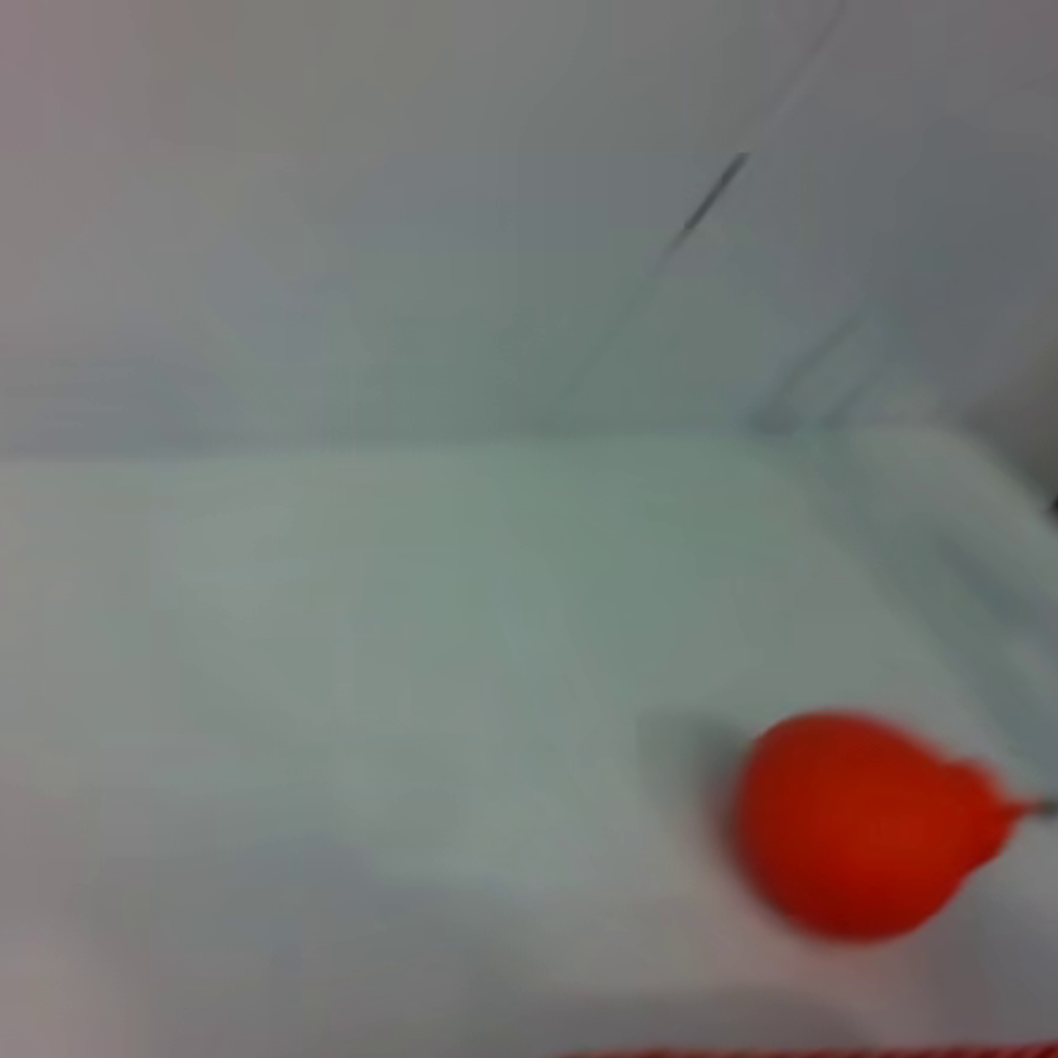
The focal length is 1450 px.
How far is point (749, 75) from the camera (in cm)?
53.0
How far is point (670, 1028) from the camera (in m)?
0.446
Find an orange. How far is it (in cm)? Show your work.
Position in the image: (863, 825)
Opposite edges: (835, 940), (923, 742)
Apparent size = sqrt((923 - 835)^2 + (940 - 742)^2) = 217 px
Real size ≈ 7.6 cm
Depth = focal length * real size / apparent size = 1450 * 7.6 / 217 = 50.8 cm
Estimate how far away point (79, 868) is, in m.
0.376
